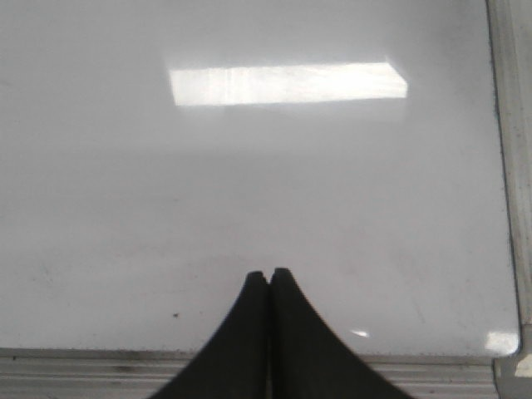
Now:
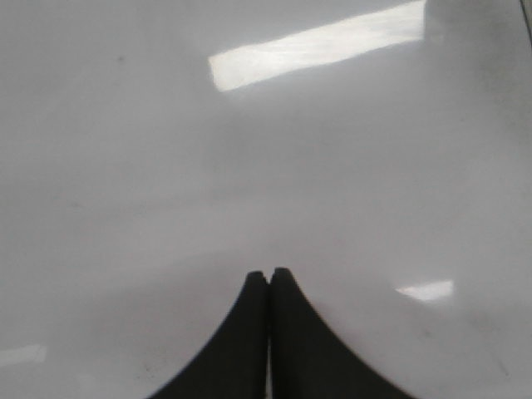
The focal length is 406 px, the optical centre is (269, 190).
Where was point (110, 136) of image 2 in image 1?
[61, 27]
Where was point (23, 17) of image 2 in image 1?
out of view
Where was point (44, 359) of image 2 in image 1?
out of view
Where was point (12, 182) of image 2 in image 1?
out of view
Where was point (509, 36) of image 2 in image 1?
[470, 17]
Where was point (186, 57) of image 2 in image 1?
out of view
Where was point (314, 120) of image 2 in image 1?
[280, 55]
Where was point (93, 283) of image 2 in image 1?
[2, 176]
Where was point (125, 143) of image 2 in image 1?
[75, 37]
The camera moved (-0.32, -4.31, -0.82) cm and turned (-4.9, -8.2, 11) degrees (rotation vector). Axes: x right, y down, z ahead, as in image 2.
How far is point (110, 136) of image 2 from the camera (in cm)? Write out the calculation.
Match in image 1: (61, 27)
Lens distortion: small
Without the rotation = (61, 27) rotated by (4.9, 8.2, -11) degrees = (95, 34)
Disparity in y = 34 - 136 = -102 px
Pixels from centre = 34 - 190 = -156 px
Depth = (focal length * move down - pixels from centre * move ahead) / disparity = (406 * (-4.31) - (-156) * (-0.82)) / (-102) = (-1749.86 - 127.92) / (-102) = -1877.78 / (-102) = 18.4 cm
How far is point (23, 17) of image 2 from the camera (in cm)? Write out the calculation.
Match in image 1: out of view, so can't triangulate
Estimated depth ~ 19.8 cm
